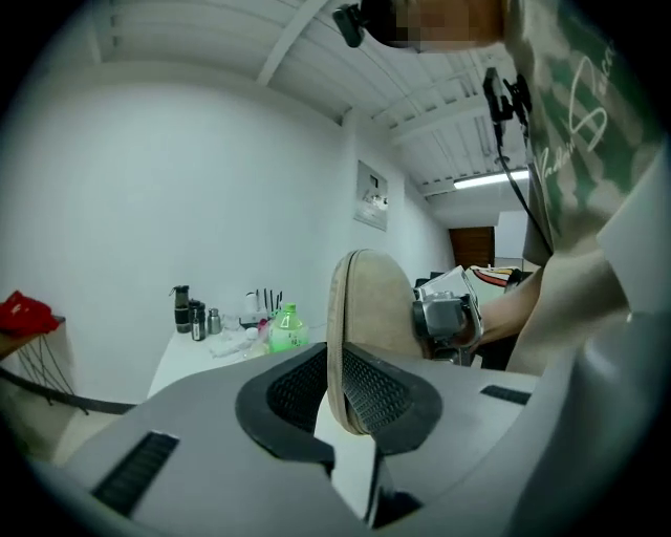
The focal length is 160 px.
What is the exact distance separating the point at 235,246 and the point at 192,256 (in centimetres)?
27.3

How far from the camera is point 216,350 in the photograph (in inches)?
21.01

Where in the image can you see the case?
(361, 305)

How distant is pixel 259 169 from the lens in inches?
37.82

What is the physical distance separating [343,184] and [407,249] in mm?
1597

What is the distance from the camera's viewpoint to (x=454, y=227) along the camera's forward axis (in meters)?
3.800

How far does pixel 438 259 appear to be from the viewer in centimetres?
348.9

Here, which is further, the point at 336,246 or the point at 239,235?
the point at 336,246

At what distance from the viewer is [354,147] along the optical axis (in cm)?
124.7

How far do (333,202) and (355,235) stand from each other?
37.4 centimetres

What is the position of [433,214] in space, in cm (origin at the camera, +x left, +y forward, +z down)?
(-226.3, 322.7, -121.3)

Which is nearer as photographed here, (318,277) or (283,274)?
(283,274)

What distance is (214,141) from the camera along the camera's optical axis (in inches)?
29.05

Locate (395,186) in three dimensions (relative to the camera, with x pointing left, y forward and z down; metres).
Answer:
(-0.697, 1.656, -0.937)

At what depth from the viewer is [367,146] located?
135.0 centimetres

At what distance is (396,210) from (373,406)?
1882 mm

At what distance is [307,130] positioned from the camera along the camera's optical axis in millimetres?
1162
